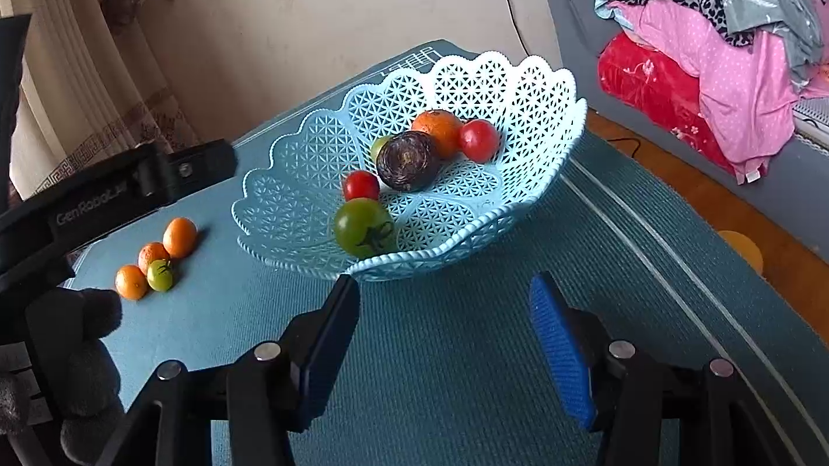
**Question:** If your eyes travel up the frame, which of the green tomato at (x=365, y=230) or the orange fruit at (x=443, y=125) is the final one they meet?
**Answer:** the orange fruit

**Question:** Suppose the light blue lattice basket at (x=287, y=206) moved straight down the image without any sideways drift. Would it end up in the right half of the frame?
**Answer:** no

